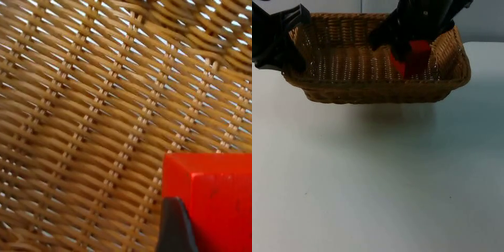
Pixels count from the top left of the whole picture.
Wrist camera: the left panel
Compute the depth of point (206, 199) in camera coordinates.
103 mm

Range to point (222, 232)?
102 mm

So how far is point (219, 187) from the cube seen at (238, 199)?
7 mm

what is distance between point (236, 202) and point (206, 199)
10 mm

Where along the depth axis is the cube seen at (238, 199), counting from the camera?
104 mm

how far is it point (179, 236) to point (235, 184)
28 mm

